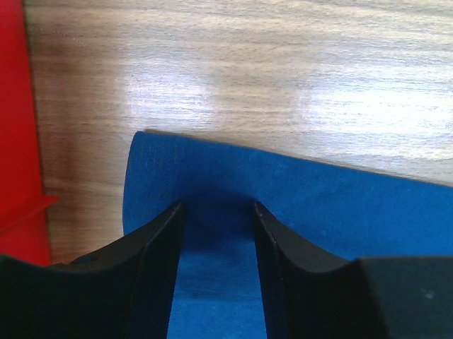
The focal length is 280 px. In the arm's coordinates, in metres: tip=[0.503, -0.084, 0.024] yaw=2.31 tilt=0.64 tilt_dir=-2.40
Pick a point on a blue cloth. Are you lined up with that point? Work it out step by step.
Blue cloth: pixel (357, 213)
Where the gripper would land if it went straight down: (216, 206)
Error right in the image ≈ 0.078 m
Error up in the image ≈ -0.005 m
Image right, in the arm's axes = (cos(yaw), sin(yaw)) = (cos(2.31), sin(2.31)) = (-0.674, 0.739)
Image up, in the arm's axes = (-sin(yaw), cos(yaw)) = (-0.739, -0.674)
Move = error right * image right + error up * image up = 0.078 * (-0.674, 0.739) + (-0.005) * (-0.739, -0.674) = (-0.049, 0.061) m
Goal = tip + move = (0.503, -0.084) + (-0.049, 0.061) = (0.454, -0.023) m
Distance to move = sqrt((-0.049)^2 + 0.061^2) = 0.078 m
Lined up (within 0.02 m)? 0.078 >= 0.02, so no
